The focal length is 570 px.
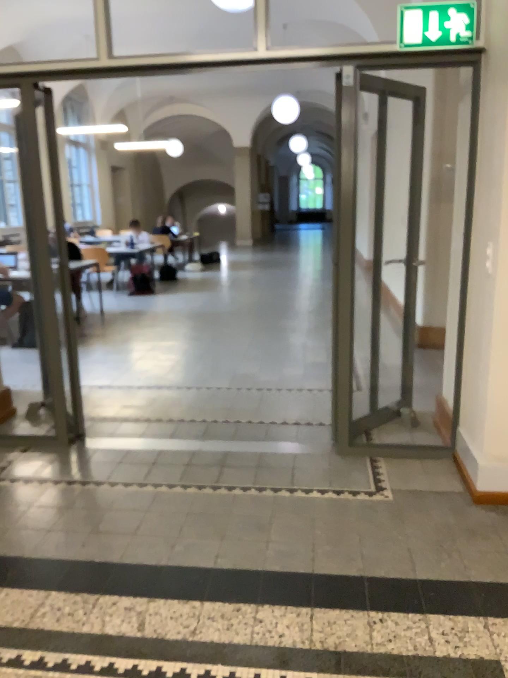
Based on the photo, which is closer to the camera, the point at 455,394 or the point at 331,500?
the point at 331,500

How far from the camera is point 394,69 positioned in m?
2.89

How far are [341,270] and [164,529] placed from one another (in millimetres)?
1647

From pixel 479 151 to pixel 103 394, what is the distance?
10.2ft

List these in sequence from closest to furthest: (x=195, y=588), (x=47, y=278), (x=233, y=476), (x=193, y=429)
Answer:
1. (x=195, y=588)
2. (x=233, y=476)
3. (x=47, y=278)
4. (x=193, y=429)

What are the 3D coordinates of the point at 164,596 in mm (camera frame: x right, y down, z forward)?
(-338, 1003, 2154)

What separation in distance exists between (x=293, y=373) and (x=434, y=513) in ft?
7.35

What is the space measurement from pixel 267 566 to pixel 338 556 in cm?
31

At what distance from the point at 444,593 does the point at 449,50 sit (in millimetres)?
2460

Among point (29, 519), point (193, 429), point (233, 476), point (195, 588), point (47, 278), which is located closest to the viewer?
point (195, 588)

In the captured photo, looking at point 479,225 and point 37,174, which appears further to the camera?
point 37,174

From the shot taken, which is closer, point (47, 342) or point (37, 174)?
point (37, 174)

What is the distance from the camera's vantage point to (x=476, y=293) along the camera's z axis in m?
2.86

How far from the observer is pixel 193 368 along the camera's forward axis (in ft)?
16.3

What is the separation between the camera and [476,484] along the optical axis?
2732 millimetres

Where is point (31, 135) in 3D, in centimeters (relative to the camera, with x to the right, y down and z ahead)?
(-123, -110, 317)

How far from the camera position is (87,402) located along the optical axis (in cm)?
423

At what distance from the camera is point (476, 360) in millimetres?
2836

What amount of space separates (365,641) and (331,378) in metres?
1.65

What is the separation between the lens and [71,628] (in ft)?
6.60

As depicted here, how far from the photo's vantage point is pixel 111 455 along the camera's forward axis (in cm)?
338

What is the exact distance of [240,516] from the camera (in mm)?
2713

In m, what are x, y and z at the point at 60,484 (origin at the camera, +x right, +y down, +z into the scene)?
(-1.03, 0.82, 3.04)
